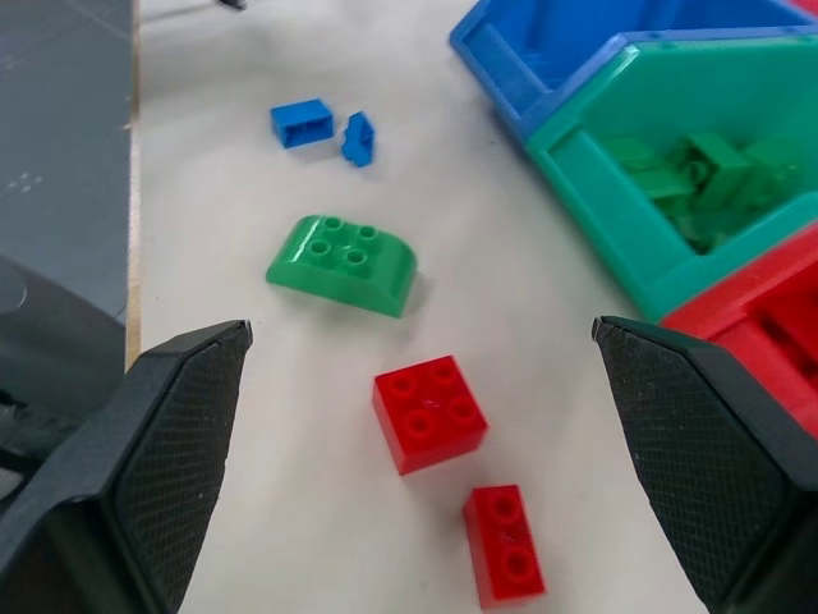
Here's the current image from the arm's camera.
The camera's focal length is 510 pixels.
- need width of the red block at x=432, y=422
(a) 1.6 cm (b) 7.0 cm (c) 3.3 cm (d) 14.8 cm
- (c)
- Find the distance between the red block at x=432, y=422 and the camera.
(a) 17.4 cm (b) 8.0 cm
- (a)
